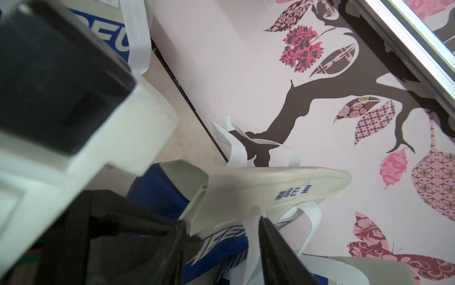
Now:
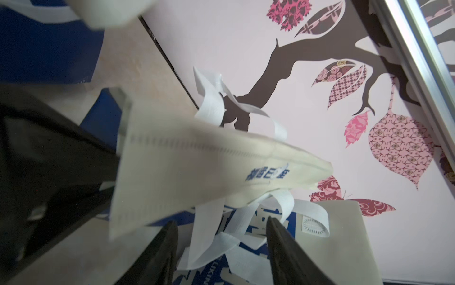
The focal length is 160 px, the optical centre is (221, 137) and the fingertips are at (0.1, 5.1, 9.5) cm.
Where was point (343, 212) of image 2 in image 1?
[390, 278]
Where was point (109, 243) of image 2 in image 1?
out of view
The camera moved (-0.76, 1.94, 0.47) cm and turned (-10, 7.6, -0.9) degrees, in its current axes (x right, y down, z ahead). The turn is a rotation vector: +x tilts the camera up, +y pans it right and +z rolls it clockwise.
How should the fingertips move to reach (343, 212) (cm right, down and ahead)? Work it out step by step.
Match in image 1: (390, 278)
Lens distortion: small, but non-square pixels can throw off triangulation
Depth: about 20.0 cm
Right of the camera: about 15.3 cm
Down from the camera: about 8.8 cm
Offset = (right, down, depth) - fingertips = (15.3, 8.8, 20.0) - (0.1, 5.1, 9.5) = (15.2, 3.7, 10.5) cm
Would closing now pinch that exact spot? no
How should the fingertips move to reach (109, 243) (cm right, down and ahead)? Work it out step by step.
Match in image 1: out of view, so can't triangulate
Depth: about 21.8 cm
Right of the camera: about -15.3 cm
Down from the camera: about 13.6 cm
Offset = (right, down, depth) - fingertips = (-15.3, 13.6, 21.8) - (0.1, 5.1, 9.5) = (-15.4, 8.5, 12.3) cm
Would closing now pinch that exact spot? no
